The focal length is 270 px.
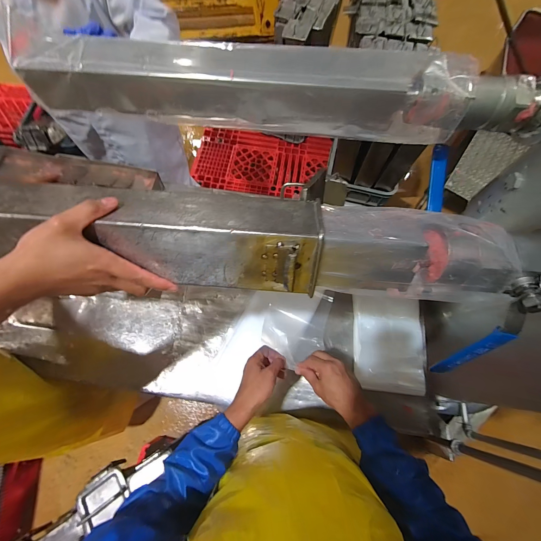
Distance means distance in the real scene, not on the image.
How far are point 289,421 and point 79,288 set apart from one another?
1.734ft

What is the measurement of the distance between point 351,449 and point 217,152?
5.509 feet

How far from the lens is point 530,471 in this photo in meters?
0.61

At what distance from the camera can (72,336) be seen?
2.657 feet

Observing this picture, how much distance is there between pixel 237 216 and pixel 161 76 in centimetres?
27.2

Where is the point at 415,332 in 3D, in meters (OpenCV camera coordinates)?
(0.410, 0.176, 0.771)

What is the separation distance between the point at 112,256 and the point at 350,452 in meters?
0.53

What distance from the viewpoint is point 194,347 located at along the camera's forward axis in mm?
807

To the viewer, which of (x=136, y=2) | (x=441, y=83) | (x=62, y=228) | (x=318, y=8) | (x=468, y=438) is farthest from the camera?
(x=318, y=8)

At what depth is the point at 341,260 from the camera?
321mm

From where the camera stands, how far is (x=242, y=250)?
32.3 centimetres

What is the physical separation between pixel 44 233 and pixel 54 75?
0.31 m

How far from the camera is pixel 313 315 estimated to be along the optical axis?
80.5 centimetres

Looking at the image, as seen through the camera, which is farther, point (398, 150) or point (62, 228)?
point (398, 150)

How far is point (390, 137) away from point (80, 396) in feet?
3.49

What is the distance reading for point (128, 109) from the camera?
1.539ft

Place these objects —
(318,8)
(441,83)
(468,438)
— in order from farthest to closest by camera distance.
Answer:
(318,8) > (468,438) > (441,83)

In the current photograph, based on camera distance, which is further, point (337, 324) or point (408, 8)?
point (408, 8)

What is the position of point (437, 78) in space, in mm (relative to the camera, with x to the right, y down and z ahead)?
(245, -282, 400)

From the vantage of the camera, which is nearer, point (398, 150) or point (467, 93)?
point (467, 93)

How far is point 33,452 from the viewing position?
0.74 m

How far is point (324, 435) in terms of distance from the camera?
537 millimetres

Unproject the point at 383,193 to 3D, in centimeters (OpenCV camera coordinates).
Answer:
(56.0, -38.3, 135.4)
